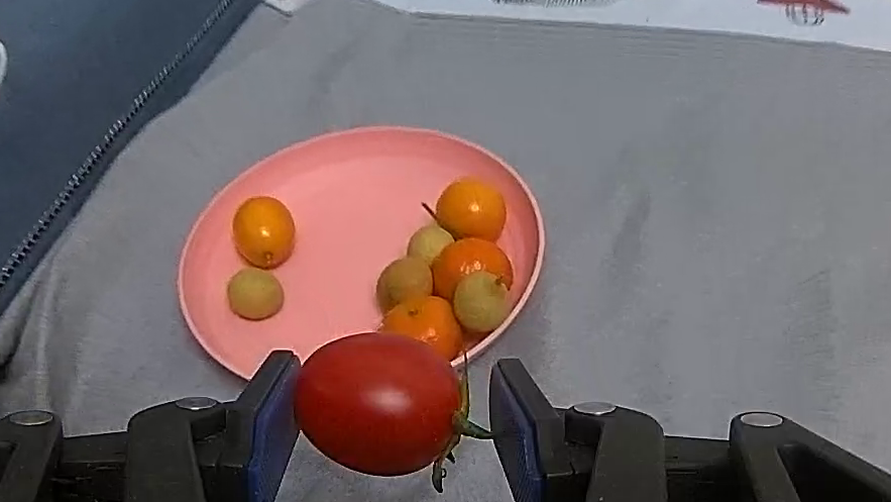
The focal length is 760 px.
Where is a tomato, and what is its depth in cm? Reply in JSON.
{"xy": [377, 403], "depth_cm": 12.9}
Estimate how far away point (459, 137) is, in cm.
50.3
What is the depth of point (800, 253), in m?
0.376
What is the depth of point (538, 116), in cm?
50.5
